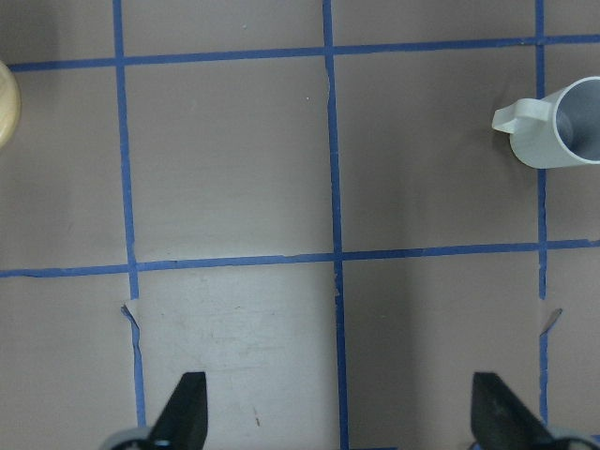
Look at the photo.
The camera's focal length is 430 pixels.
Give an estimate of the distance between point (466, 54) and point (247, 22). (Unit: centimetres)
Answer: A straight line from point (466, 54) to point (247, 22) would be 25 cm long.
Where along the depth axis is point (480, 126), counting from the camera (centimetres)?
Answer: The z-distance from the camera to point (480, 126) is 50 cm.
I'd like the distance from the camera to point (403, 142). (Unit: centimetres)
Answer: The distance between the lens and point (403, 142) is 50 cm.
Point (247, 22) is how far from the camera (centimetres)?
Answer: In camera coordinates, point (247, 22) has a depth of 50 cm.
Estimate depth: point (82, 302). (Unit: centimetres)
Answer: The z-distance from the camera to point (82, 302) is 51 cm.
what's the real distance point (403, 142) to point (480, 126)
(Unit: centimetres)
Answer: Between point (403, 142) and point (480, 126), the distance is 9 cm.
From the viewpoint of this shot, is point (179, 373) under 30 cm away?
Answer: No
i need the depth for point (466, 54)
(Unit: centimetres)
Answer: Point (466, 54) sits 50 cm from the camera.
